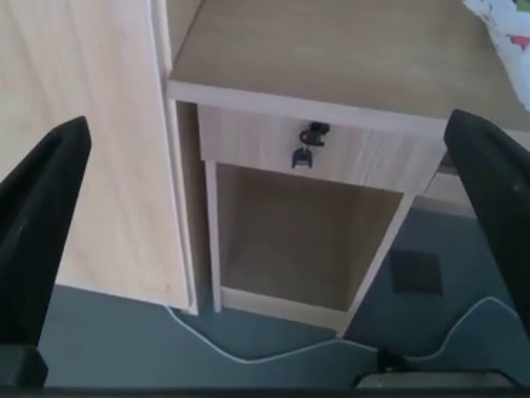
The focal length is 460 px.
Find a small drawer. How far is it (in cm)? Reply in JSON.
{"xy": [366, 157], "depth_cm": 55.4}
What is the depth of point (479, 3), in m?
0.477
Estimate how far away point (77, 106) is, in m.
0.569
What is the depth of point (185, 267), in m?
0.847
